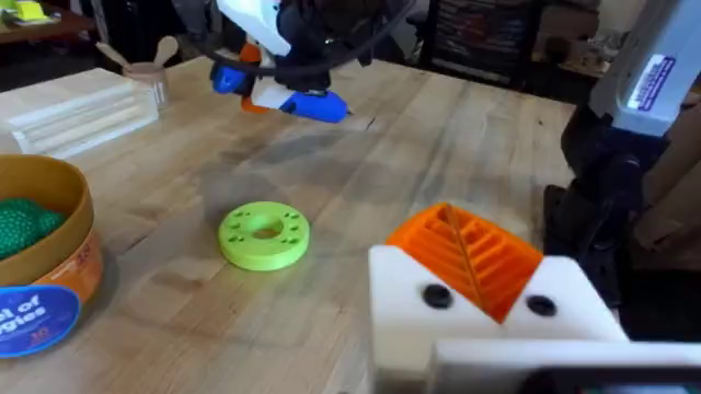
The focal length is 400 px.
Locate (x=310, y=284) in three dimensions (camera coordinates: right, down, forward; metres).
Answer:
(-0.035, 0.078, 0.376)

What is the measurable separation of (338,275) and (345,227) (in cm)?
7.5

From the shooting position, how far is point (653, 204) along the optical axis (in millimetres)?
1108

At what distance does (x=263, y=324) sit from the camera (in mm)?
334

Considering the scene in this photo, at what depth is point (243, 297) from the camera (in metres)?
0.355

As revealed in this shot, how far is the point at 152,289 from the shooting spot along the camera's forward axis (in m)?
0.351

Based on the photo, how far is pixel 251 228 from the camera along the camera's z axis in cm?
41.0

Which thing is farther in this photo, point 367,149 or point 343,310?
point 367,149

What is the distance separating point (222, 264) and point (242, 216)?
0.055 metres

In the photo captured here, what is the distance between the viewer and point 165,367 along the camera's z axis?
0.969 ft

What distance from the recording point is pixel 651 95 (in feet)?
1.131

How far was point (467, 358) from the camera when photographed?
8.5 centimetres

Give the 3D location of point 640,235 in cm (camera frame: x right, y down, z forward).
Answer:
(82.1, 9.8, 111.7)

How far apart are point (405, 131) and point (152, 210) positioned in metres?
0.407

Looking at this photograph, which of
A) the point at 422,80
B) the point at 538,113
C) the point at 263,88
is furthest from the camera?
the point at 422,80

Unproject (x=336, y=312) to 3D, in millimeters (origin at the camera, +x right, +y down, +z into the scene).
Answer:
(-9, 99, 353)

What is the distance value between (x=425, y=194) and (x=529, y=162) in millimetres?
219

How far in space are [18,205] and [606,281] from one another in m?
0.506

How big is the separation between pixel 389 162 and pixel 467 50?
3.831ft

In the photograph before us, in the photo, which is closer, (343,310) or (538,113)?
(343,310)

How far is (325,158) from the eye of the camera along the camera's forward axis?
0.567m

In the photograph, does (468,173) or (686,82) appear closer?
(686,82)

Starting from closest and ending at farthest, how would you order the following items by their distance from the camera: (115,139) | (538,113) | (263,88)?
(263,88) → (115,139) → (538,113)
